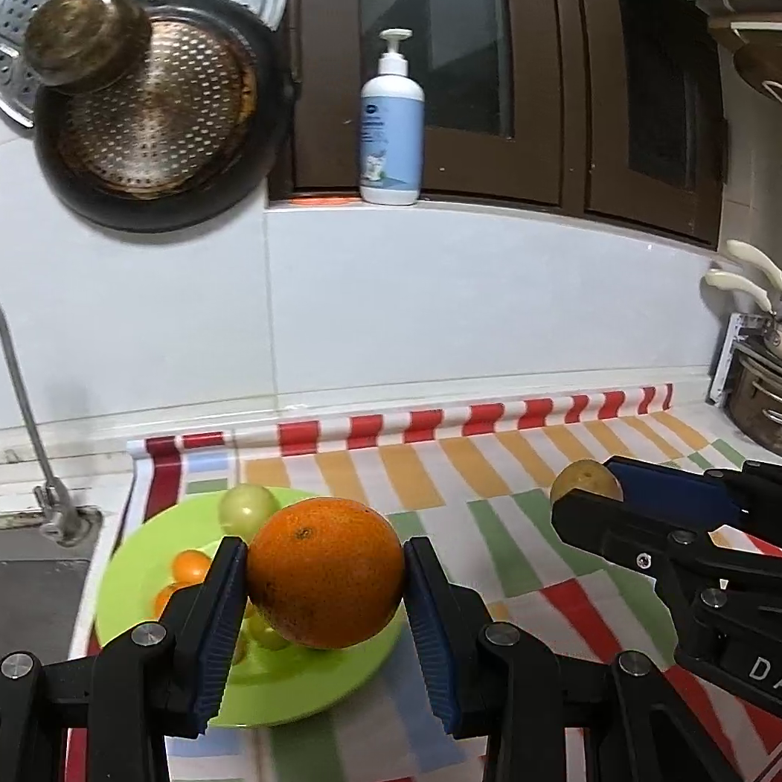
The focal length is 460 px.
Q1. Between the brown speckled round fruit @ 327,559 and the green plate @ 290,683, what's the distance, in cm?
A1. 18.5 cm

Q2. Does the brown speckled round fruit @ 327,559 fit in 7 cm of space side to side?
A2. yes

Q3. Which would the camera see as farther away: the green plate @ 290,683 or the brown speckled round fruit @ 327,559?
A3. the green plate

